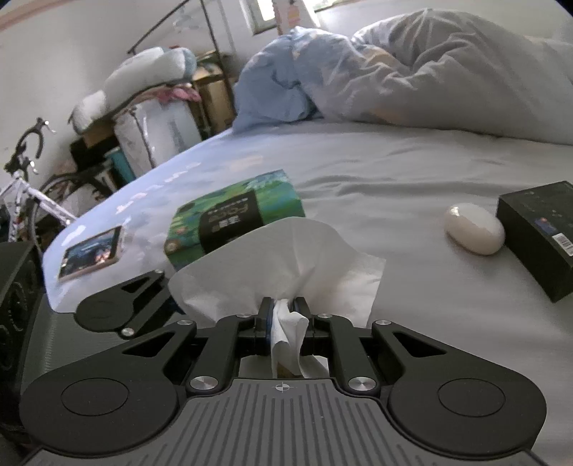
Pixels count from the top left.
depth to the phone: 357 millimeters
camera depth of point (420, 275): 181 millimeters
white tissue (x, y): (287, 258)
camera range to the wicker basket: can't see any wicker basket
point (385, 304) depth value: 171 millimeters
